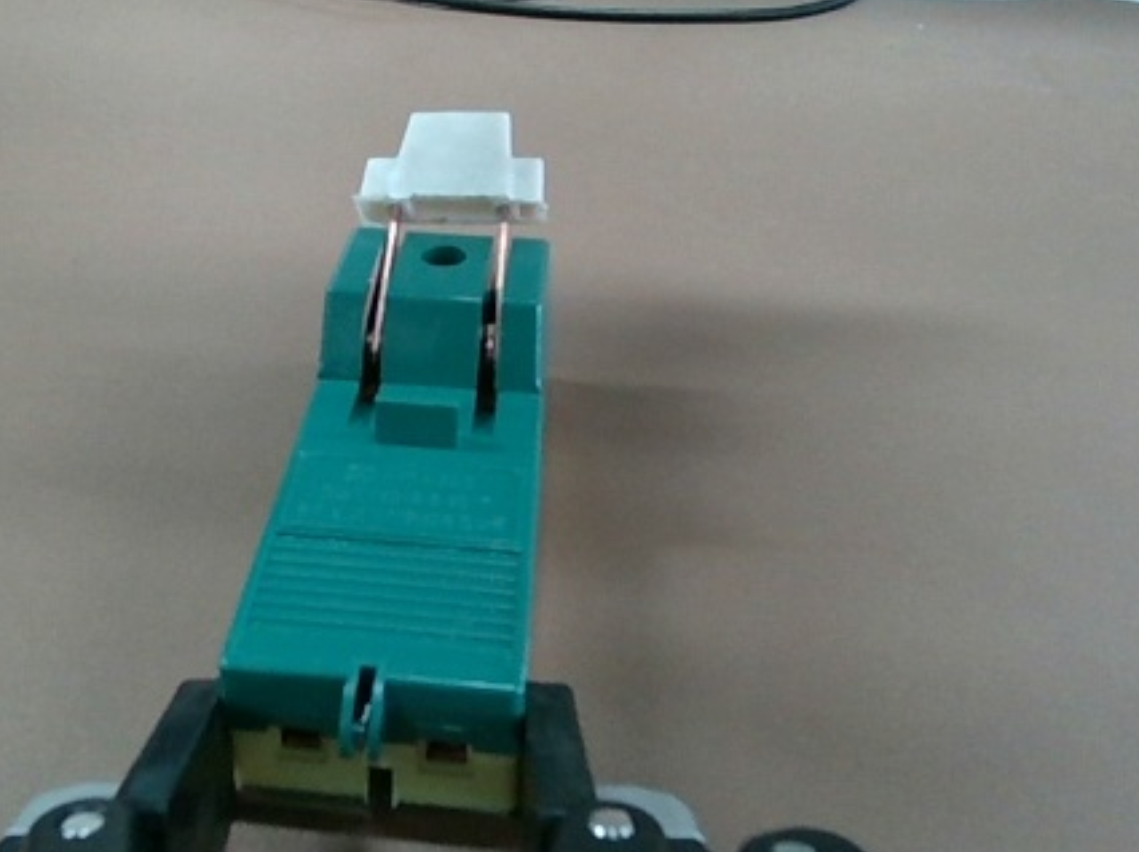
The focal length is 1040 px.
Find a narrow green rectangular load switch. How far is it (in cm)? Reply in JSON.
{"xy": [376, 655], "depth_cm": 14.5}
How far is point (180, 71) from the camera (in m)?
0.440
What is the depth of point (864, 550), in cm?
20.6
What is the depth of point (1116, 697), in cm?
17.7
